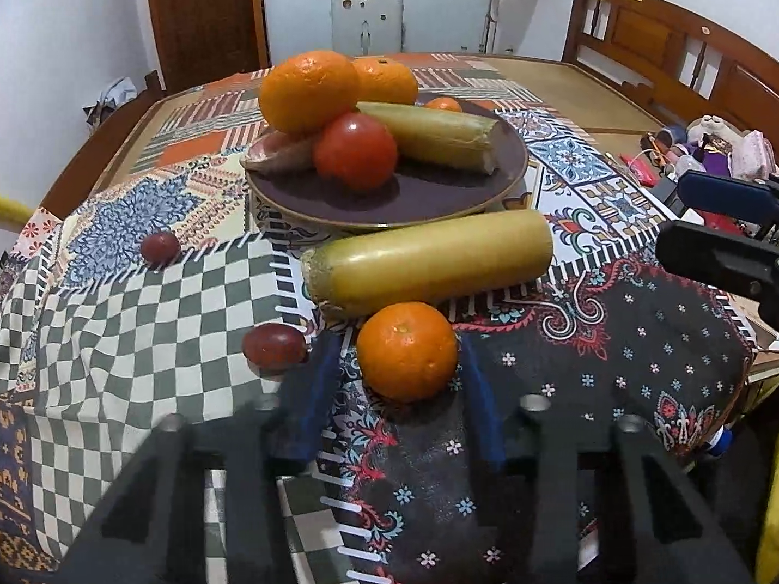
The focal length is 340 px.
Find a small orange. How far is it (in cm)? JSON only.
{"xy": [406, 346], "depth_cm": 10.5}
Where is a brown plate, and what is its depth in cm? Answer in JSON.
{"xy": [421, 191], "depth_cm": 20.1}
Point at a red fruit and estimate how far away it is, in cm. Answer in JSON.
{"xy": [357, 152], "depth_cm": 17.2}
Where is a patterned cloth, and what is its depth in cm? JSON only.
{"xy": [606, 304], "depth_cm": 15.4}
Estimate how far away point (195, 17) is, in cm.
164.2
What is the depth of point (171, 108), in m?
0.860
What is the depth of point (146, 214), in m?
0.205
